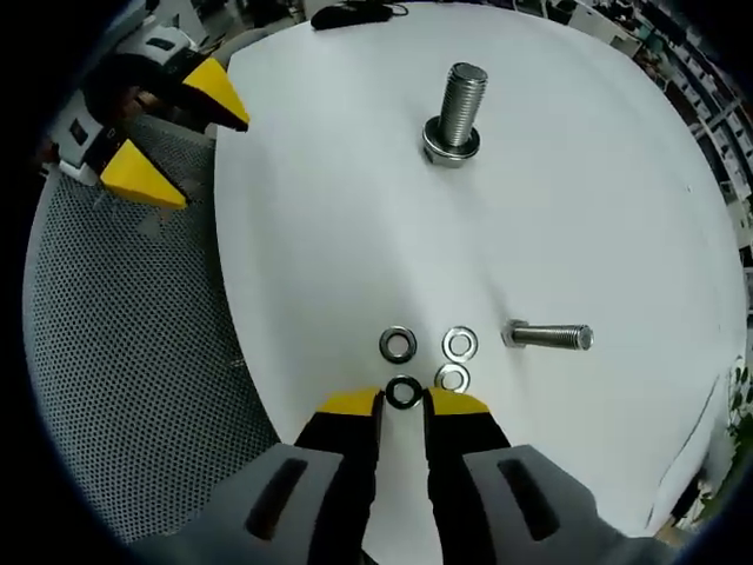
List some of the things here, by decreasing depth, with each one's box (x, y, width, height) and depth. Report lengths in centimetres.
1. silver metal bolt: [422, 62, 65, 106]; 12.3 cm
2. silver metal bolt: [501, 320, 93, 31]; 11.7 cm

